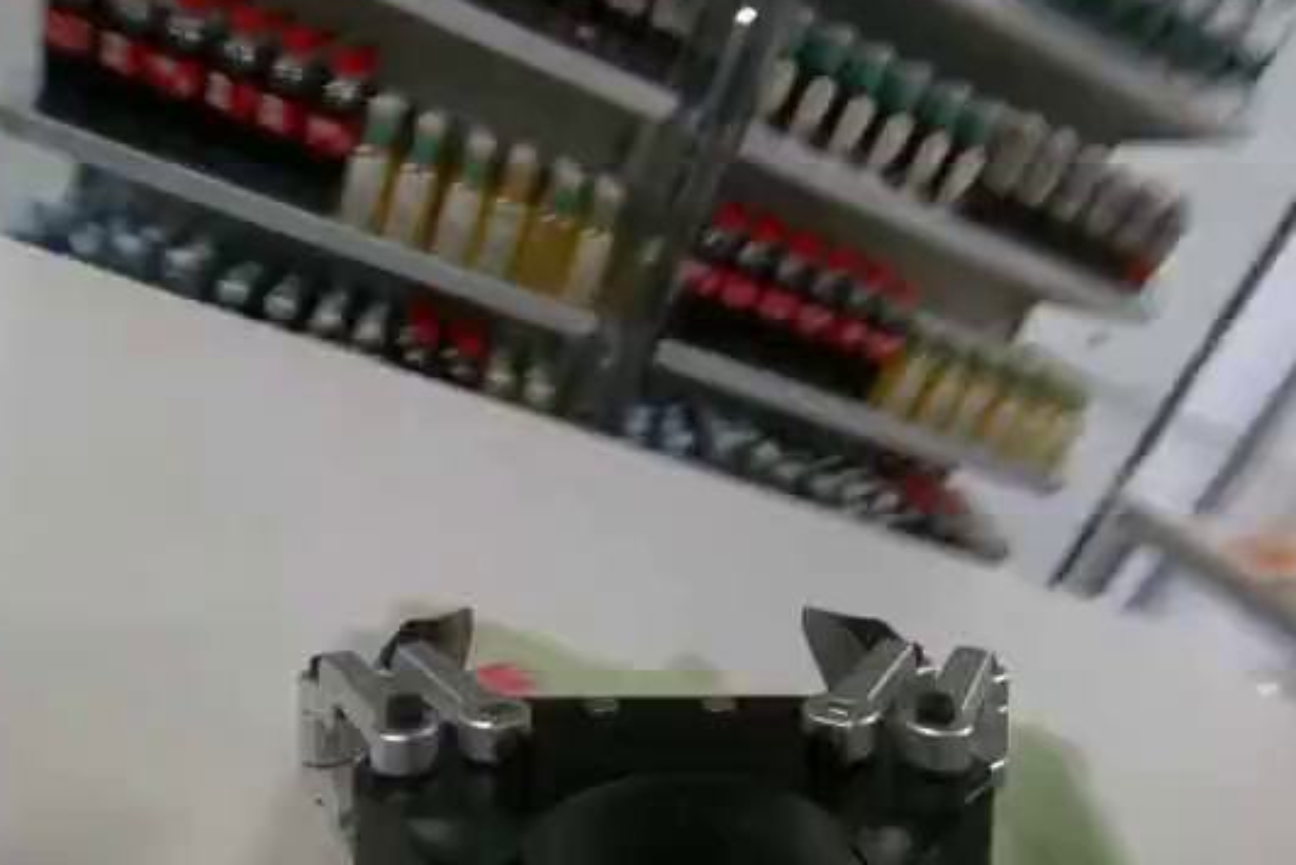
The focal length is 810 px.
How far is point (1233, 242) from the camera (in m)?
2.103
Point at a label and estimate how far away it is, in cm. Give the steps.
Location: (505, 225)
Endpoints: (491, 272), (512, 202)
Size in the image = √((512 - 491)² + (272 - 202)²) = 73 px
True size ≈ 11.3 cm
Distance from the camera = focal length × true size / size in the image = 810 × 11.3 / 73 = 125.4 cm
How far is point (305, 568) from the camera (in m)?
0.342
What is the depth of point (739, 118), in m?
1.171
